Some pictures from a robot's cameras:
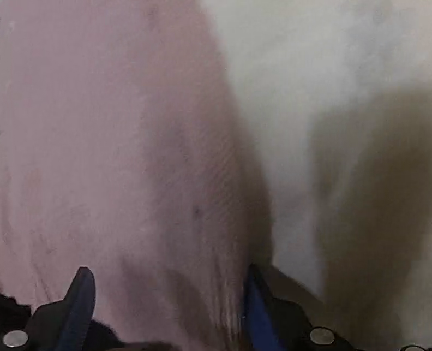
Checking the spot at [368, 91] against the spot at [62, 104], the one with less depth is the spot at [368, 91].
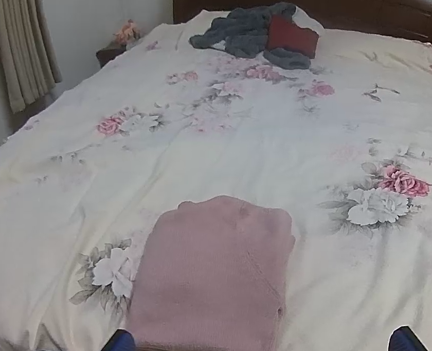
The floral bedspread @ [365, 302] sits 40.0 centimeters from the camera.
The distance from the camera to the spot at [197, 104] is 101.0 centimeters.
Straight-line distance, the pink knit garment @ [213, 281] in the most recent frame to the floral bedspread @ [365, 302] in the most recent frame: 22.9 centimeters.
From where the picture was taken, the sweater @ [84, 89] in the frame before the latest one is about 15.0 centimeters away.
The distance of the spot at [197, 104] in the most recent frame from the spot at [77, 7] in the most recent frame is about 128.1 centimeters.
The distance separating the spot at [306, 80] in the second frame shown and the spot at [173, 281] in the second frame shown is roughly 96.4 centimeters.
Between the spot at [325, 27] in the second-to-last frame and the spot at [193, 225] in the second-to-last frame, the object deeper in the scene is the spot at [193, 225] in the second-to-last frame.
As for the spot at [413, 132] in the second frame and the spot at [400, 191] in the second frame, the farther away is the spot at [413, 132] in the second frame.
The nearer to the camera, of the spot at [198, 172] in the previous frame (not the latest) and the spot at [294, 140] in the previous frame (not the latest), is the spot at [294, 140] in the previous frame (not the latest).
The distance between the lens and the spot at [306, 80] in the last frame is 113.3 centimeters.
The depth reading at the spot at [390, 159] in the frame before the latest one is 8.1 centimeters.
